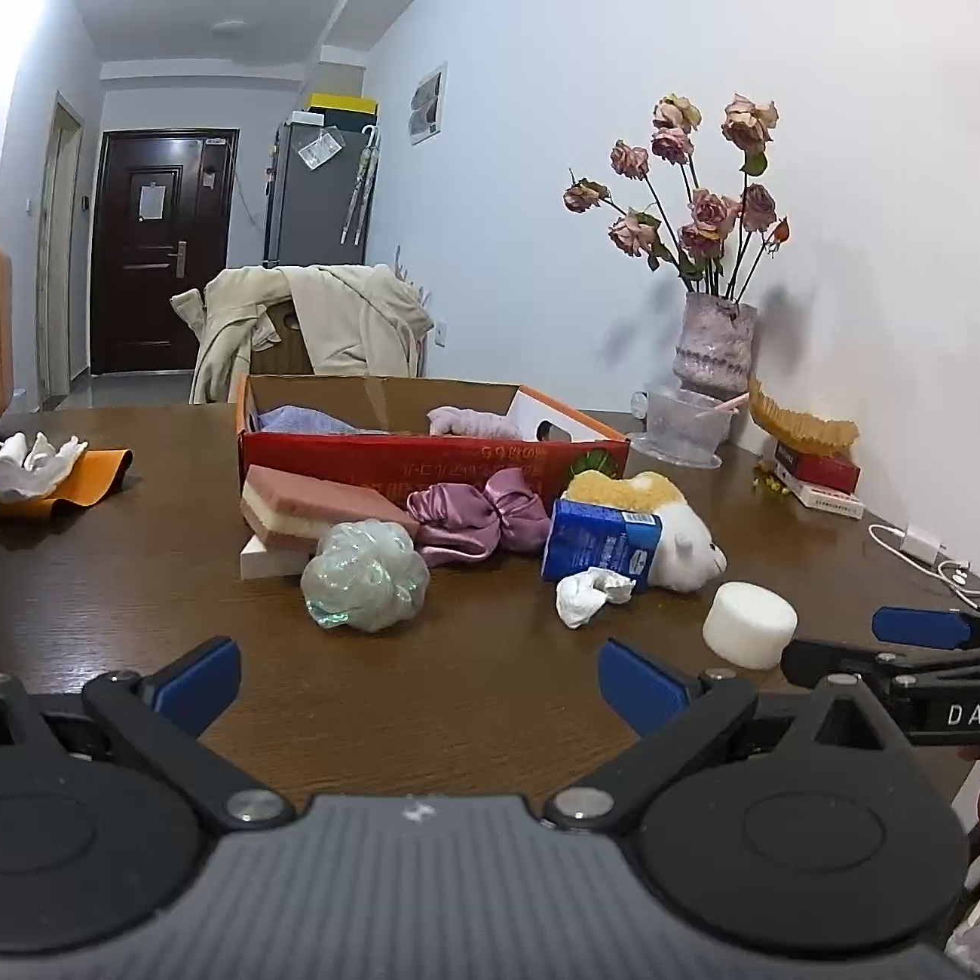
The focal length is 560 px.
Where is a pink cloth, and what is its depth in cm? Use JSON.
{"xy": [473, 421], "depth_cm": 60.0}
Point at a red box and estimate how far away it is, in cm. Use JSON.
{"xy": [424, 460], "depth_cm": 42.3}
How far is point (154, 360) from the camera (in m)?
4.307
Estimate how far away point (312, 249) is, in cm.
295.8
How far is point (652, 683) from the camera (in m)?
0.108
